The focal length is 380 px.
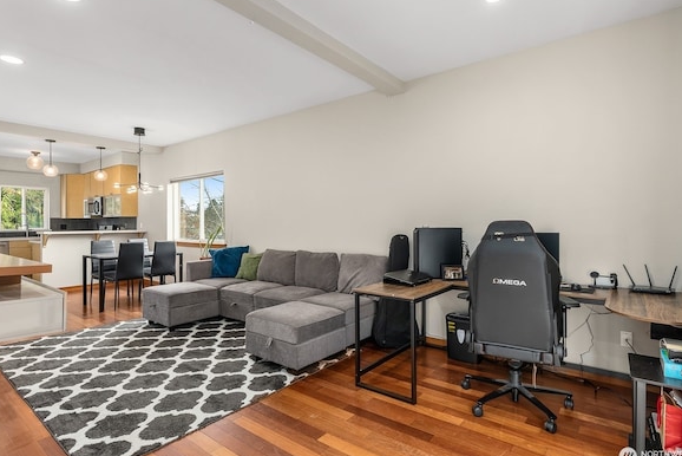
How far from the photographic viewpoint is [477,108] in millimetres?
3596

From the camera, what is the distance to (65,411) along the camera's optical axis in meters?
2.47

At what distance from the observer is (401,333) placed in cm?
374

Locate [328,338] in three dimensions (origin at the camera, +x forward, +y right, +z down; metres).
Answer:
(3.32, -0.11, 0.95)

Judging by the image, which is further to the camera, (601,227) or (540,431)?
(601,227)

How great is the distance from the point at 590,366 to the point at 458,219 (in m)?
1.58

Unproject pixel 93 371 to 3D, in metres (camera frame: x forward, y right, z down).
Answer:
(3.12, -2.04, 1.18)

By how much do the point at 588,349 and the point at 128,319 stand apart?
4894 millimetres

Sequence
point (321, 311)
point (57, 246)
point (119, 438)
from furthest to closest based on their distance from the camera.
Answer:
1. point (57, 246)
2. point (321, 311)
3. point (119, 438)

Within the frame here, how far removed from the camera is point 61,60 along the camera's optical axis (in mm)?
3367

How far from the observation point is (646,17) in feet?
9.42

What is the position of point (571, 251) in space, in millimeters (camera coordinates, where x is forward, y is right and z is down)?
(3168, 1858, 185)

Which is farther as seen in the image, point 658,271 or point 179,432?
point 658,271

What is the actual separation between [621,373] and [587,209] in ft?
4.17

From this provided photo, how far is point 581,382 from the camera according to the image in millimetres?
3007

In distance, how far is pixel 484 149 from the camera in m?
3.57

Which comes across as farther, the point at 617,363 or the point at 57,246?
the point at 57,246

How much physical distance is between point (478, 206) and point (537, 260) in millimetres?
1388

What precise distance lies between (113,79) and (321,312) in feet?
10.3

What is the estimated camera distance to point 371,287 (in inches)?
119

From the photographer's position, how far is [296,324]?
10.1 feet

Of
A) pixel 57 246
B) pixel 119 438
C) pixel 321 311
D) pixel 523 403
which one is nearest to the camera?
pixel 119 438

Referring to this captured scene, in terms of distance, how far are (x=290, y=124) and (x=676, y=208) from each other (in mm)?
4006
